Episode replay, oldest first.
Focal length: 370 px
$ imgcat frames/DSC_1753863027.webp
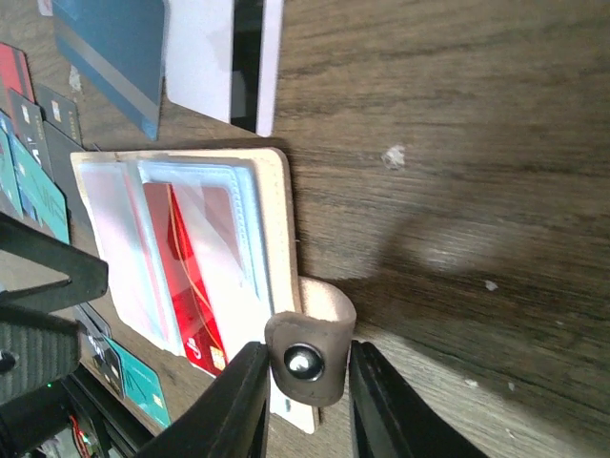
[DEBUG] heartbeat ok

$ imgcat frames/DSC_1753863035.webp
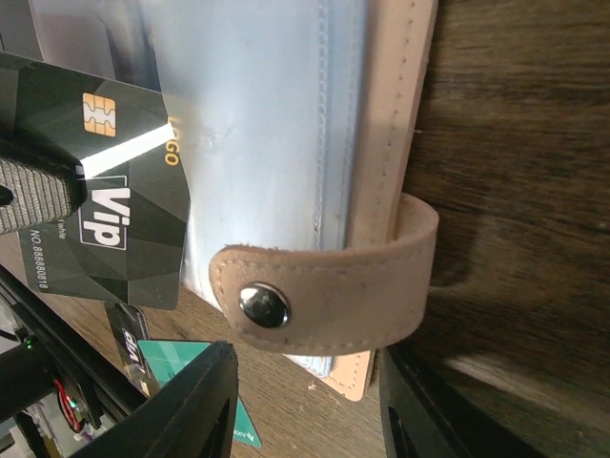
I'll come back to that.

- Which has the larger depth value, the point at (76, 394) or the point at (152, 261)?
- The point at (76, 394) is deeper.
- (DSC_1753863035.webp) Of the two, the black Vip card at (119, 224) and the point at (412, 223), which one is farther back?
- Farther: the black Vip card at (119, 224)
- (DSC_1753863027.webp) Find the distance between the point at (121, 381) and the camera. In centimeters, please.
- Its depth is about 29.1 centimeters.
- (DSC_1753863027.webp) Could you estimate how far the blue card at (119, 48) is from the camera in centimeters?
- It's roughly 14.6 centimeters from the lens.
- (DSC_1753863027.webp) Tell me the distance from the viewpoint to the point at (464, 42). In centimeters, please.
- Roughly 7.0 centimeters.
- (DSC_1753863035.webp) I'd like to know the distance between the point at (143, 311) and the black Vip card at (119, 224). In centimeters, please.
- About 9.1 centimeters, straight-line.
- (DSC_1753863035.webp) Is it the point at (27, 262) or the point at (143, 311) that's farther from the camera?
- I think the point at (143, 311).
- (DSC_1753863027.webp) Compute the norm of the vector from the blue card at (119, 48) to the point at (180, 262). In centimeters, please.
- It's about 8.8 centimeters.
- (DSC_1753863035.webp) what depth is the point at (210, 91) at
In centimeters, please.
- The point at (210, 91) sits about 9.4 centimeters away.
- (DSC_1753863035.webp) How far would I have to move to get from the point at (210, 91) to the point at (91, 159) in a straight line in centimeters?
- I'd say 4.7 centimeters.
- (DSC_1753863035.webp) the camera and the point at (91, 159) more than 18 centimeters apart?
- No
